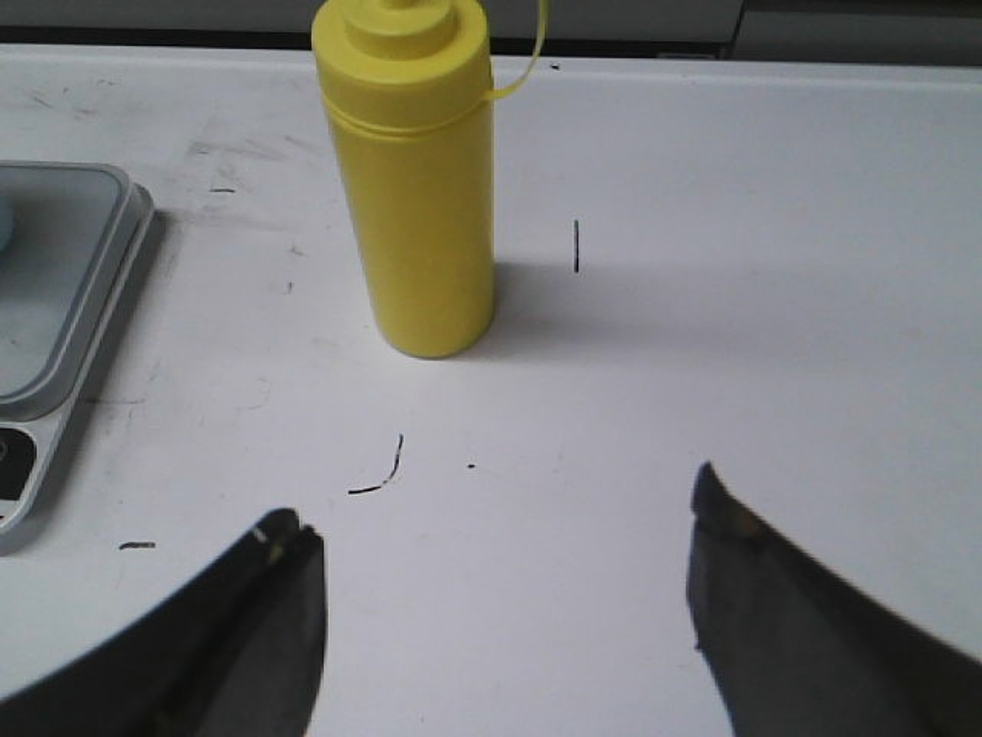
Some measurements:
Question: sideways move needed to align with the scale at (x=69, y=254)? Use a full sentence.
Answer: The lateral shift required before the jaws line up with the scale at (x=69, y=254) is 20.9 cm left.

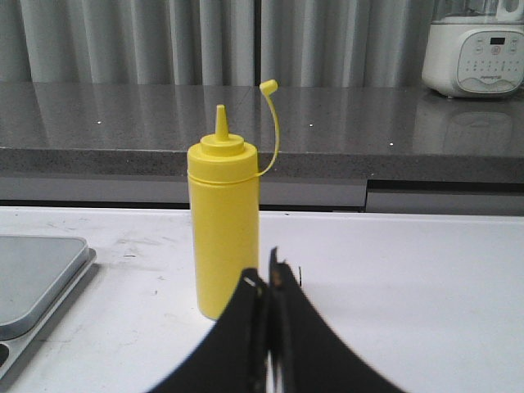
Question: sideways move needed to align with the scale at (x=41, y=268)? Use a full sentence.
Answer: The lateral shift required before the jaws line up with the scale at (x=41, y=268) is 22.4 cm left.

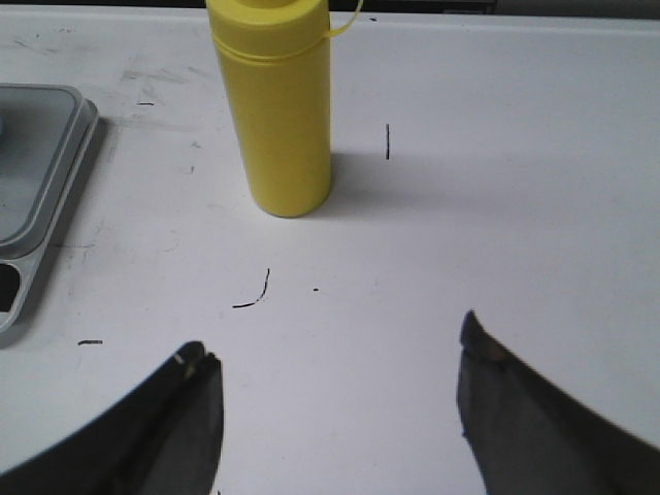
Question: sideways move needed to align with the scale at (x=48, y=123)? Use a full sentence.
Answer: The lateral shift required before the jaws line up with the scale at (x=48, y=123) is 21.1 cm left.

